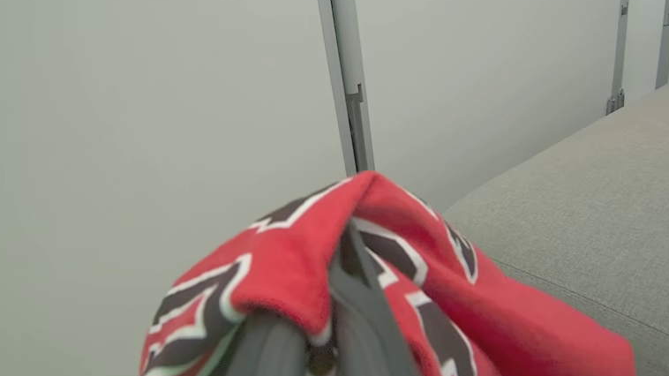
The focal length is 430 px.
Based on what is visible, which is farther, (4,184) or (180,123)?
(180,123)

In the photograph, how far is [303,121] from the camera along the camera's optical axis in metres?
0.743

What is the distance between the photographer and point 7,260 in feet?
1.716

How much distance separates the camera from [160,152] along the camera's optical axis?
23.97 inches

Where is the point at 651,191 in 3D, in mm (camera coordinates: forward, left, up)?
(540, -402, -5)

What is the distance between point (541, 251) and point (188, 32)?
539 mm

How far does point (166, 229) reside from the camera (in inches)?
25.19

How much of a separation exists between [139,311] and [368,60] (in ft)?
1.875

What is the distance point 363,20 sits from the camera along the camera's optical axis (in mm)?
767

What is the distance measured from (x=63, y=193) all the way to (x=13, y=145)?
0.263 feet

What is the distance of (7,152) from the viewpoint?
1.636ft

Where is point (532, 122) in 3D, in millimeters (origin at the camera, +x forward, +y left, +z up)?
(1190, -548, 181)

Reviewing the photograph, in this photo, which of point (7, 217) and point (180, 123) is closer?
point (7, 217)

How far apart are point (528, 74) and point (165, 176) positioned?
93.8cm

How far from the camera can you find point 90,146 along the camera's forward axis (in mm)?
553

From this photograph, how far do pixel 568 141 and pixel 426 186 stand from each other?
1.002 ft

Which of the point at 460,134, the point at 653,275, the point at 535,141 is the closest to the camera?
the point at 653,275

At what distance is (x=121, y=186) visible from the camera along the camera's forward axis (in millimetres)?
587

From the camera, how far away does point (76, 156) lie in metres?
0.545

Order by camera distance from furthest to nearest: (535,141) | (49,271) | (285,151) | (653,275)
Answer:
(535,141), (285,151), (49,271), (653,275)

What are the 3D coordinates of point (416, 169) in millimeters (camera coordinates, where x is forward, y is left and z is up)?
(951, -181, 39)

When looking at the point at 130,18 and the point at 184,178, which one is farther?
the point at 184,178

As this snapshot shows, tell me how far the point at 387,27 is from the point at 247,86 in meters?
0.304
